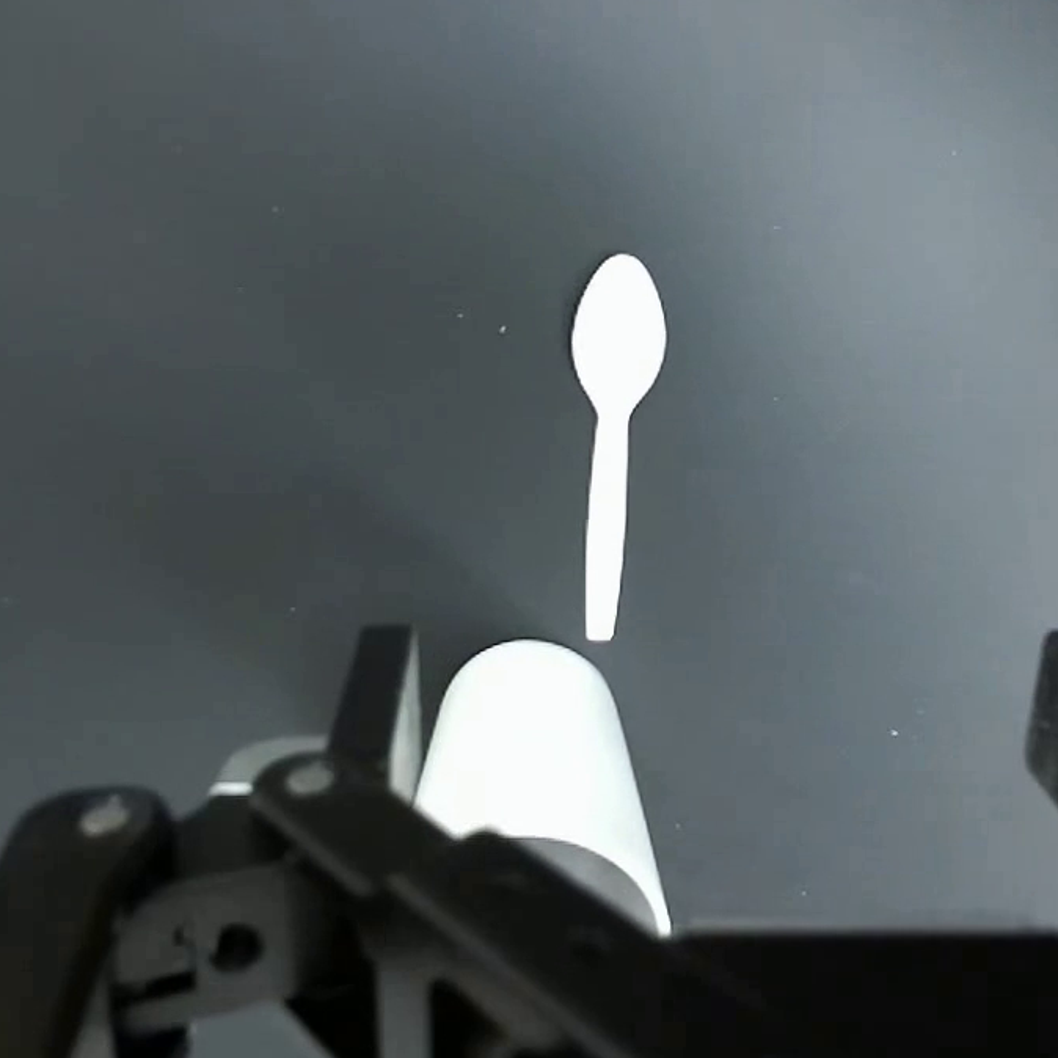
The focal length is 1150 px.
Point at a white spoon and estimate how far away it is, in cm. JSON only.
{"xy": [617, 317], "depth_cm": 39.6}
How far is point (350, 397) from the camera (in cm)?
41.0
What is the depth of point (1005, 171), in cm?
37.7
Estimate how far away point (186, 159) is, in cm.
38.0
